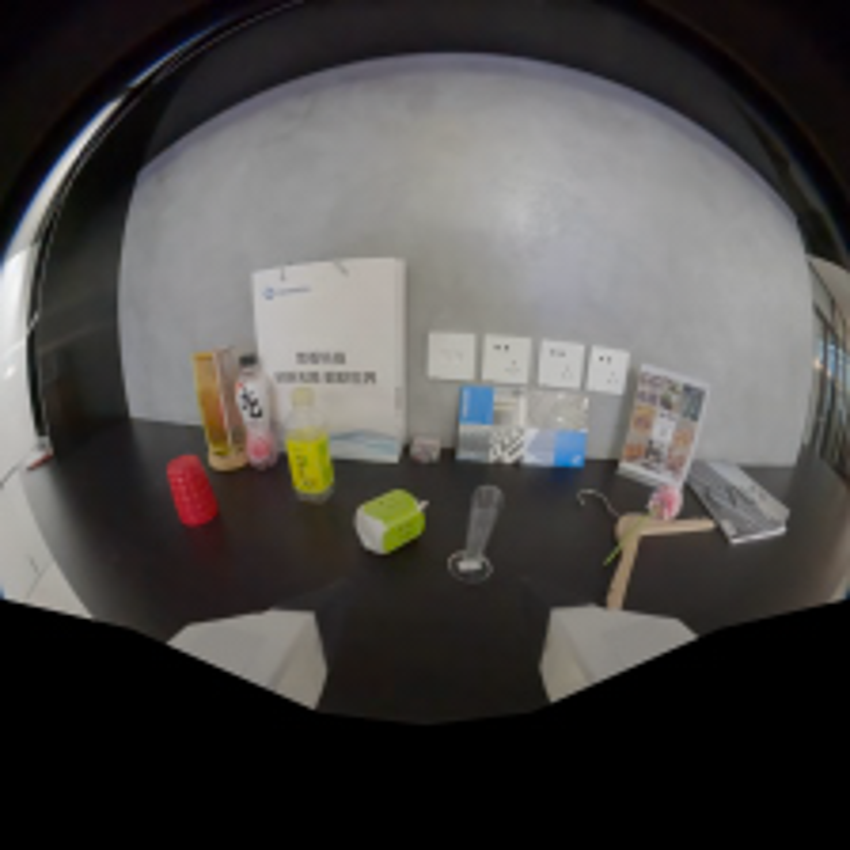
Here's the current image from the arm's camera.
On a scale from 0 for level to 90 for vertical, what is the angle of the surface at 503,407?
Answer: 70°.
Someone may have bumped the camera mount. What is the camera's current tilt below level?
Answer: 22°.
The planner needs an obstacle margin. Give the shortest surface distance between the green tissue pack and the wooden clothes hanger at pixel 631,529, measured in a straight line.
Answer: 21 cm.
